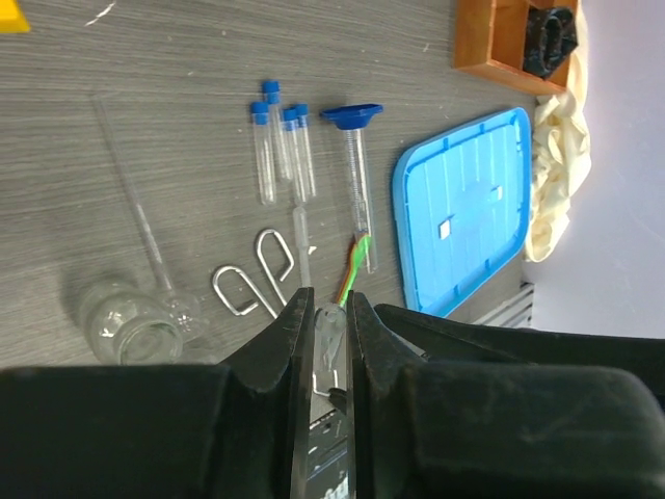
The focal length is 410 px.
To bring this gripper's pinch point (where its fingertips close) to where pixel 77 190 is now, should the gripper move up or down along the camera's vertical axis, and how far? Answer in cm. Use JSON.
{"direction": "up", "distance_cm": 5.5}

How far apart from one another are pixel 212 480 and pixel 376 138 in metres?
0.43

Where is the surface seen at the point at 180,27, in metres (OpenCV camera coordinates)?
(-0.106, -0.155, 0.280)

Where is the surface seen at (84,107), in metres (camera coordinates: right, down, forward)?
(-0.154, -0.089, 0.249)

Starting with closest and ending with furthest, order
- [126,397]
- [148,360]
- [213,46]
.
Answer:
[126,397], [148,360], [213,46]

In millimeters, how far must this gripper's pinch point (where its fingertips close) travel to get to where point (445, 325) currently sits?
63

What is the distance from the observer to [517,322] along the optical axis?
806 millimetres

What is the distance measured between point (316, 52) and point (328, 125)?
64 mm

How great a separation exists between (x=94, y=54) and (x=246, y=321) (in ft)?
0.74

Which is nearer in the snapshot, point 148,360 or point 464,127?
point 148,360

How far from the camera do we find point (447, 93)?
1.674ft

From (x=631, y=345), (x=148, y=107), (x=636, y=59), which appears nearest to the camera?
(x=631, y=345)

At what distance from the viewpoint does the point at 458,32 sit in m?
0.49

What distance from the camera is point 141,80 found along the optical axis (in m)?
0.27

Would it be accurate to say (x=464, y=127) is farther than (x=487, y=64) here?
Yes

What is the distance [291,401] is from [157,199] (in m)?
0.25

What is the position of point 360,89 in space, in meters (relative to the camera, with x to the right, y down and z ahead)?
(0.027, -0.161, 0.407)

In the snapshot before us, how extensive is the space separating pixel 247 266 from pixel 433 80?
12.71 inches

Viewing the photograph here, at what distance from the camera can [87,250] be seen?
10.39 inches

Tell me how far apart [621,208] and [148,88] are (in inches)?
29.49

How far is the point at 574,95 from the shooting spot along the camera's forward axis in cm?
66.2

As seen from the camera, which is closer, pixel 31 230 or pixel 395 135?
pixel 31 230

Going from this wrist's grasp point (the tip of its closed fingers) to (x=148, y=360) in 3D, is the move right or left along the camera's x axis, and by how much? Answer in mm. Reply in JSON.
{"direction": "left", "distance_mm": 102}

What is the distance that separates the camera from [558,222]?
0.75 metres

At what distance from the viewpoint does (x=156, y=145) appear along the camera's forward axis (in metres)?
0.28

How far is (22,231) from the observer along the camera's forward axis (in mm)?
238

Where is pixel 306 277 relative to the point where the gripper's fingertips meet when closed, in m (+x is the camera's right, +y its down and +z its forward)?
(-0.024, 0.008, 0.248)
